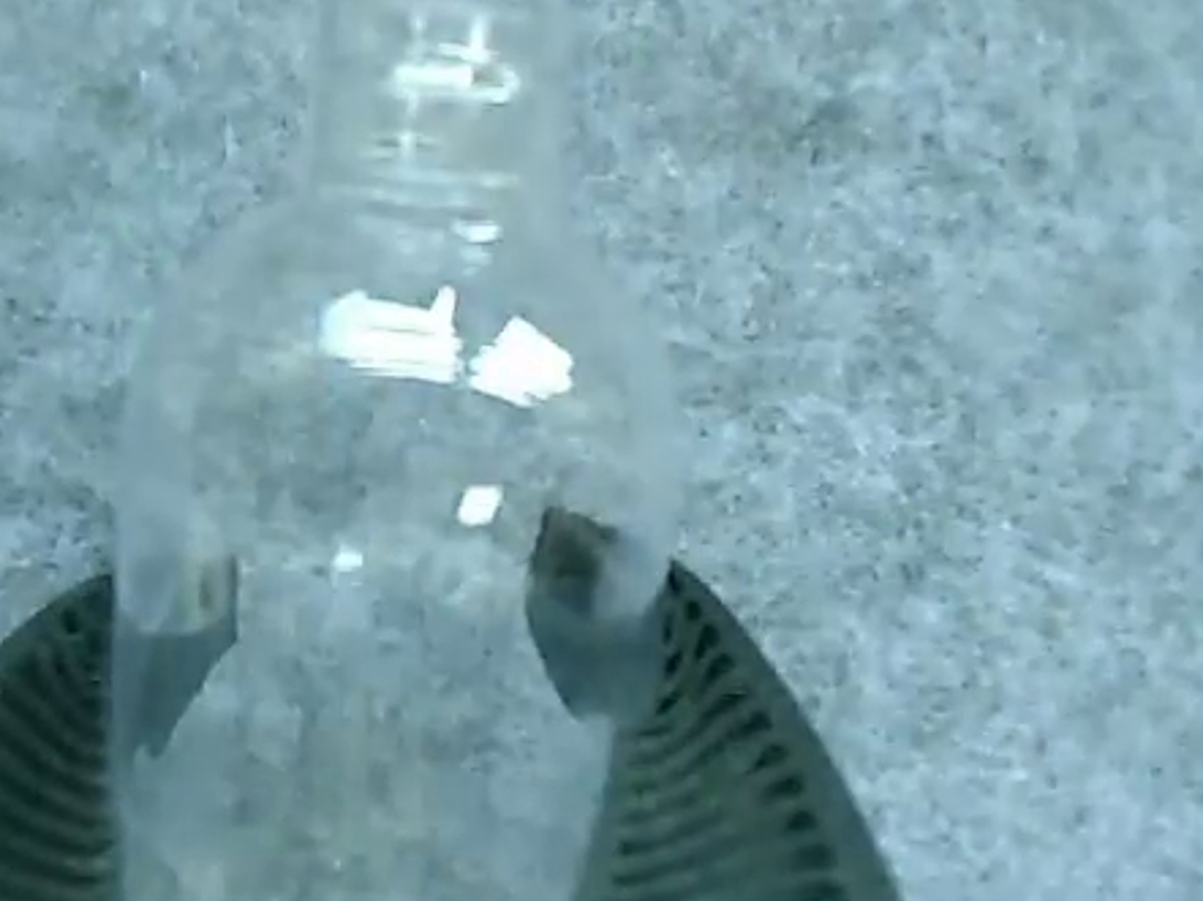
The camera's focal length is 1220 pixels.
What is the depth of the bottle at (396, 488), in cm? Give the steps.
Real size ≈ 6.3 cm
Endpoints: (121, 488), (670, 488)
Apparent size = 670 − 121 = 549 px
Depth = focal length × real size ÷ apparent size = 1220 × 6.3 ÷ 549 = 14.0 cm
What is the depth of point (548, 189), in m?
0.15
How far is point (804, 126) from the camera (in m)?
0.15
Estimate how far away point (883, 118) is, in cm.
15.6
